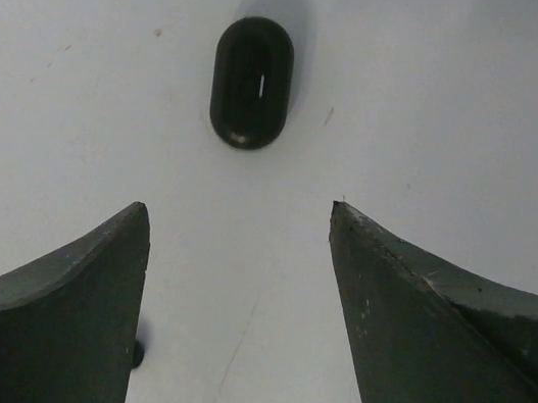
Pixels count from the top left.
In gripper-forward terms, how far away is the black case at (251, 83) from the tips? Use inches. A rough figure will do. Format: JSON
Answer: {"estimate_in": 3}
